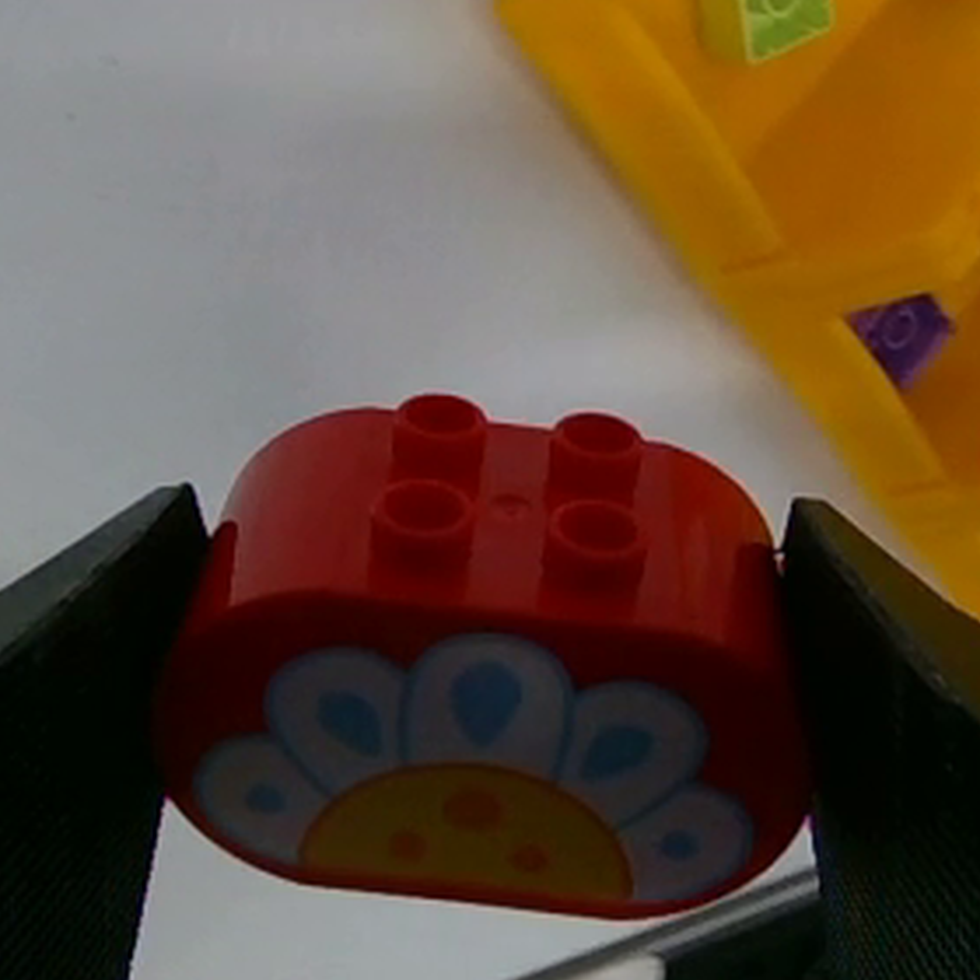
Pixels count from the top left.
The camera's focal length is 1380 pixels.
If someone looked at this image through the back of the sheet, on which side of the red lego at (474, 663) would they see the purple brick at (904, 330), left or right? left
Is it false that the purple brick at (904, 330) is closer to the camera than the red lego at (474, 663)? yes
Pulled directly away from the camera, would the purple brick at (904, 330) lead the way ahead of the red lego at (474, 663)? yes
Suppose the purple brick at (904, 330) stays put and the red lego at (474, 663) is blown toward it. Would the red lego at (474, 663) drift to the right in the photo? yes
